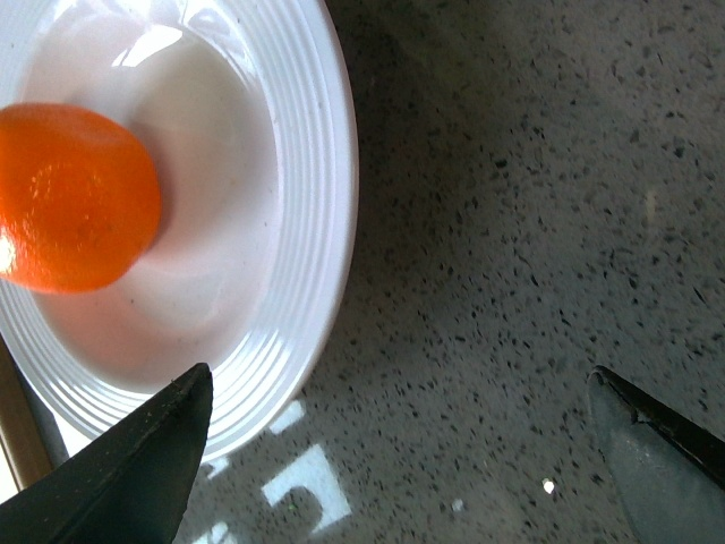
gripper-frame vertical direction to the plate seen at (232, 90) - up
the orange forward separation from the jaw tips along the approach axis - 7.3 centimeters
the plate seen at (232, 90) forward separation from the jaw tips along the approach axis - 11.0 centimeters
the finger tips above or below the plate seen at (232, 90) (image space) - below
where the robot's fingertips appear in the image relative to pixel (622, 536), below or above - above
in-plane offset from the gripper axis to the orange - 10.6 centimeters left, 2.0 centimeters up
